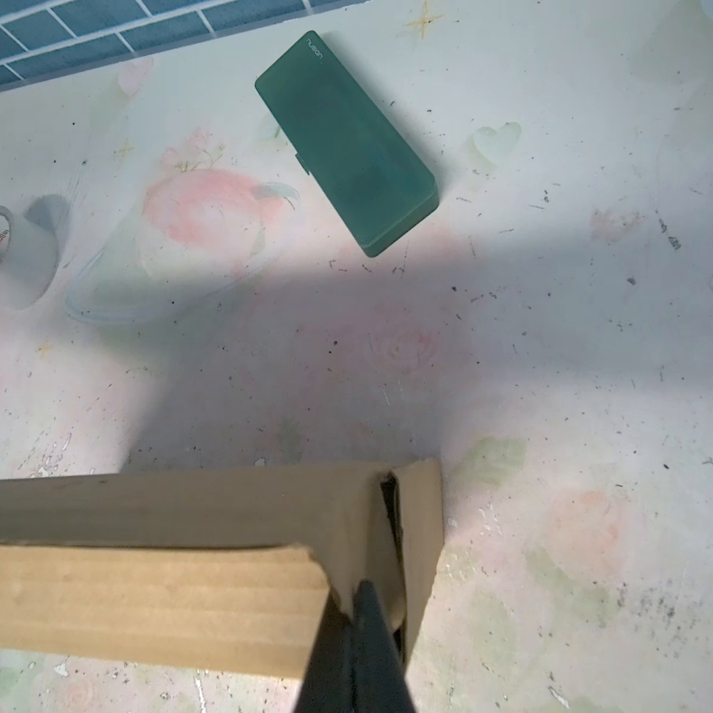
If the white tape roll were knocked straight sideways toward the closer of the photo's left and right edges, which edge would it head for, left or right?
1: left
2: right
1

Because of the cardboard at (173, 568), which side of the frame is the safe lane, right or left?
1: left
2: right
2

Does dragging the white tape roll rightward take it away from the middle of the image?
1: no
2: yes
1

